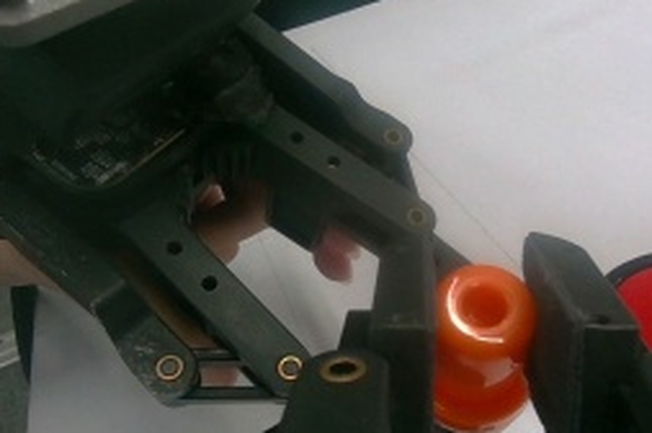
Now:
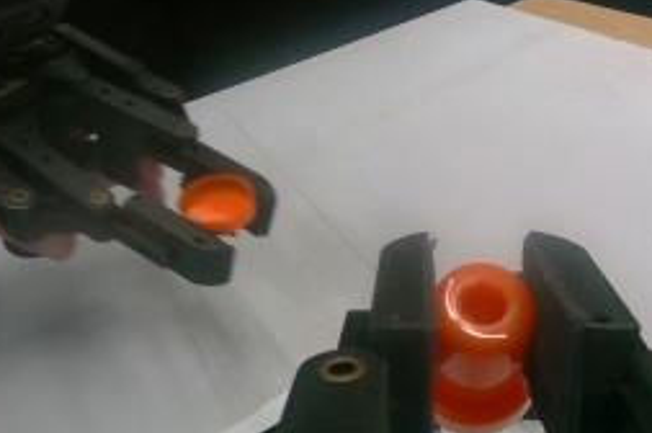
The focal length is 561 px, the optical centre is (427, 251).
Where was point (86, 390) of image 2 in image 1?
hidden
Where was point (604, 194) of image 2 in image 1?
out of view
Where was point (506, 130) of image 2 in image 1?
[633, 83]
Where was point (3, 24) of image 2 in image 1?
moved
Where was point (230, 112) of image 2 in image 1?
[319, 47]
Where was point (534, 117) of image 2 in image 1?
out of view
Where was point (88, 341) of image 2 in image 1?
hidden
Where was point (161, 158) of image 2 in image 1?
moved
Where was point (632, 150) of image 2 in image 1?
out of view
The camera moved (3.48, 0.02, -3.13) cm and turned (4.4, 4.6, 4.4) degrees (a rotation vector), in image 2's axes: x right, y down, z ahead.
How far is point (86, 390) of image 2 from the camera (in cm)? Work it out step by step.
Match in image 1: hidden, so can't triangulate
Estimated depth ≈ 25.3 cm
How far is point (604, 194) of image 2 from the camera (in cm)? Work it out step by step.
Match in image 1: out of view, so can't triangulate
Estimated depth ≈ 30.5 cm
